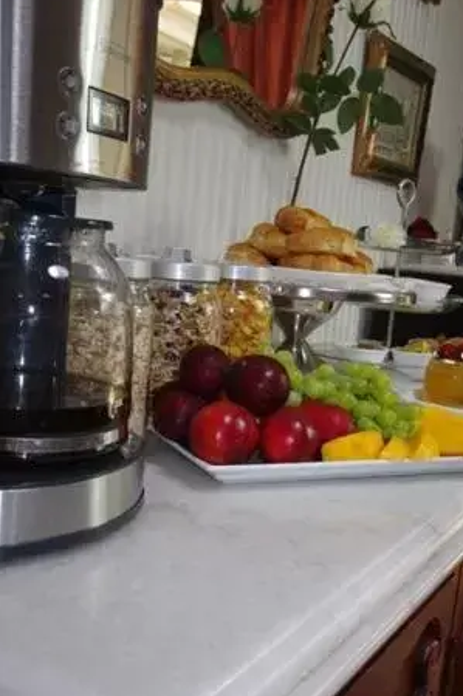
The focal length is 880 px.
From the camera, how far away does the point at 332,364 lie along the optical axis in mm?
1543

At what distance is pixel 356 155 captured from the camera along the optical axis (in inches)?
76.9

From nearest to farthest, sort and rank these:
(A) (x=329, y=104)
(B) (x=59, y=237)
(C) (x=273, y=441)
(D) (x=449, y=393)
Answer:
(B) (x=59, y=237) → (C) (x=273, y=441) → (D) (x=449, y=393) → (A) (x=329, y=104)

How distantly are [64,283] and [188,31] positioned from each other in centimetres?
68

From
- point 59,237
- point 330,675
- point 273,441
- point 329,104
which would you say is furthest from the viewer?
point 329,104

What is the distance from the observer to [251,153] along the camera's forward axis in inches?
59.9

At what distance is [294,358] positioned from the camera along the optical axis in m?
1.34

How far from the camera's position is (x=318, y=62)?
1581mm

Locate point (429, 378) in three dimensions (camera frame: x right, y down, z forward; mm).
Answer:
(302, 46, 1323)

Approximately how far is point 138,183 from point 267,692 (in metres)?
0.43

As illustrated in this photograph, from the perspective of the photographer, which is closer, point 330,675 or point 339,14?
point 330,675

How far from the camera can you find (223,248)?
58.6 inches

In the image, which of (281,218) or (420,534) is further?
(281,218)

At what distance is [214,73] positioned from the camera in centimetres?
133

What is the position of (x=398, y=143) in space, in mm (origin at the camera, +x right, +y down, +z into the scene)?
(410, -502, 2151)

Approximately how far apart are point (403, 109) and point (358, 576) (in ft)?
5.71

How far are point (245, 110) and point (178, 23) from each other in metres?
0.24

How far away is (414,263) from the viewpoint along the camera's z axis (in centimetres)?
218

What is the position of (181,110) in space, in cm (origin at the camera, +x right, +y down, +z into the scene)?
(-7, -36, 133)

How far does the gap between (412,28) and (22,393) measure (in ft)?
5.98

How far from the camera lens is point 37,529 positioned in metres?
0.58

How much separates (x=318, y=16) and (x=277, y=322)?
564 millimetres
